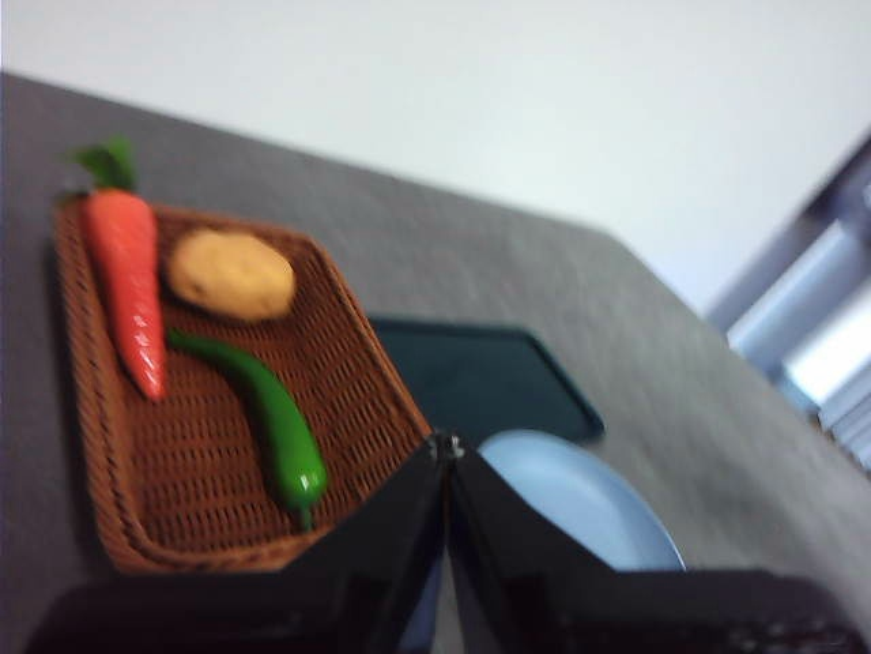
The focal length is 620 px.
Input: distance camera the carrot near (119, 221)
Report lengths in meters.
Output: It's 0.401 m away.
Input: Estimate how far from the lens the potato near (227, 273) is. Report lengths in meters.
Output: That's 0.440 m.
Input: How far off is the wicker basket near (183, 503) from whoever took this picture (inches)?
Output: Depth: 13.4 in.
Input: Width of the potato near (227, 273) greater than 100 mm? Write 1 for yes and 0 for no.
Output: 0
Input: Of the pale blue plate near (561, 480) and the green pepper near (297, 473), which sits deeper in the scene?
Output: The pale blue plate is deeper.
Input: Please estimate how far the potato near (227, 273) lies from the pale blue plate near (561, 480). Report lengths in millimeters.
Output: Roughly 318 mm in a straight line.
